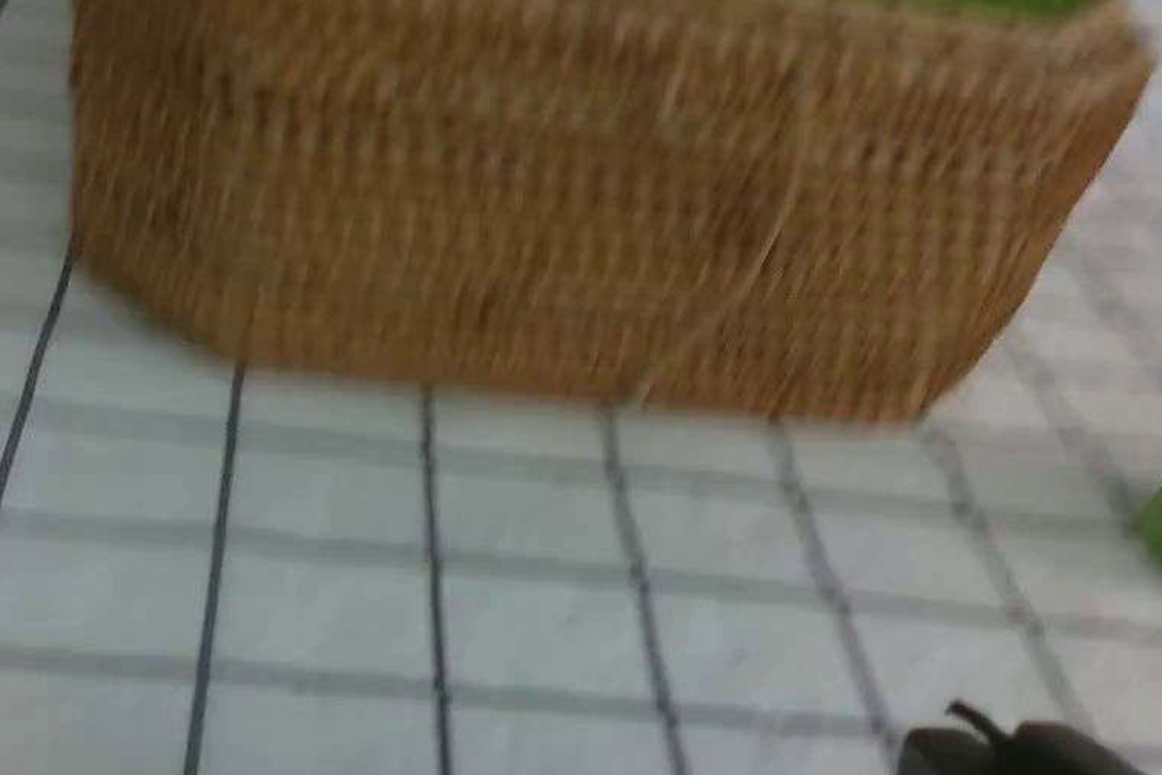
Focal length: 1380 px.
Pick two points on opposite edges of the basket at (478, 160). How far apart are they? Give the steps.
Real size ≈ 25.3 cm
Edges: (75, 135), (1081, 192)
Apparent size = √((1081 − 75)² + (192 − 135)²) = 1008 px
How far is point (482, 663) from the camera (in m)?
0.291
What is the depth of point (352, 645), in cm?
28.8
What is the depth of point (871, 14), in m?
0.303
